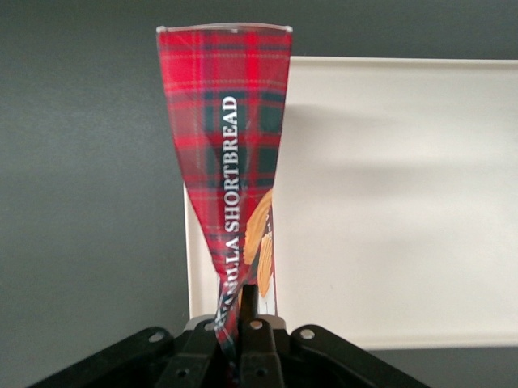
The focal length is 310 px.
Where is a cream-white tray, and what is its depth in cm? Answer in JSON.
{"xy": [388, 203], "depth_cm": 29.2}
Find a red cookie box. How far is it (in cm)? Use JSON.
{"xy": [227, 130], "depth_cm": 9.8}
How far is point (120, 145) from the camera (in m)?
0.27
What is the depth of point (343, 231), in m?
0.29
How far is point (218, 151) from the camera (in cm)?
9.9
